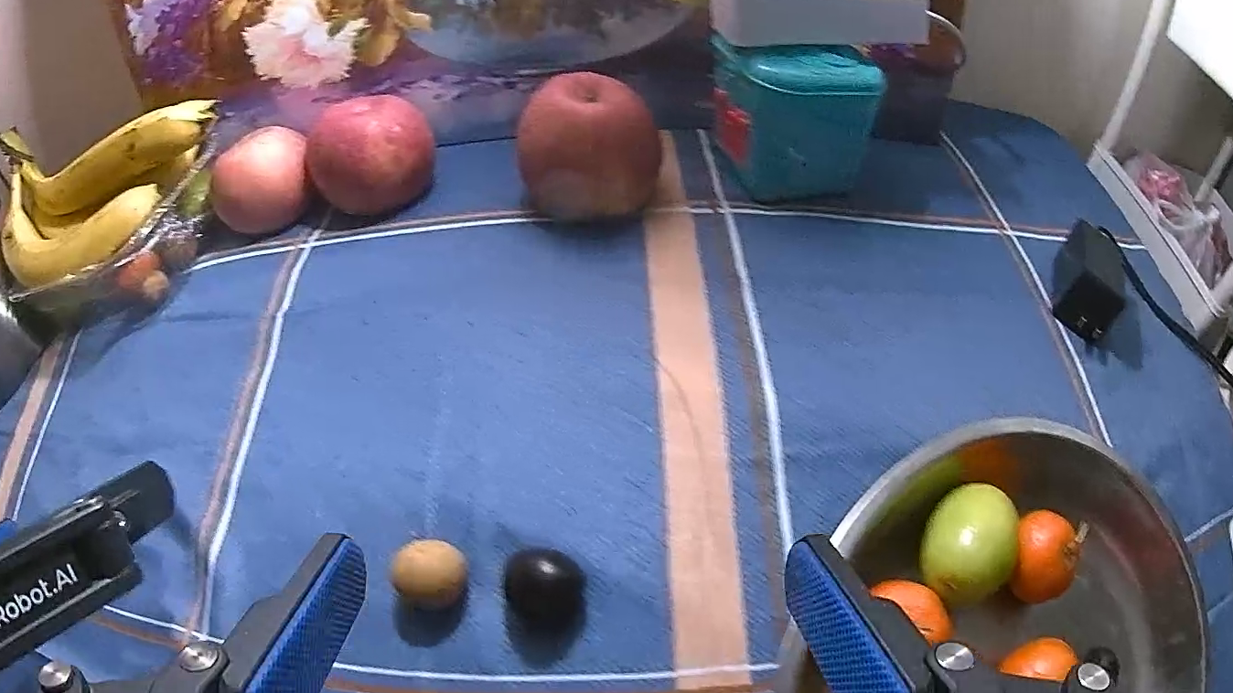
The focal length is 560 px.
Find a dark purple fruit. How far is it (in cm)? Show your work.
Pixel: (540, 585)
Edge pixels: (504, 590), (584, 590)
Span in the image = 584 − 504 = 80 px
Physical span ≈ 2.6 cm
Distance = focal length × physical span ÷ span in the image = 560 × 2.6 ÷ 80 = 18.2 cm
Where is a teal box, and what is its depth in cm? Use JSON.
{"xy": [794, 110], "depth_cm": 23.7}
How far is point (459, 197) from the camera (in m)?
0.309
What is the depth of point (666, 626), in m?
0.179
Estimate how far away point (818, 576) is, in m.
0.098
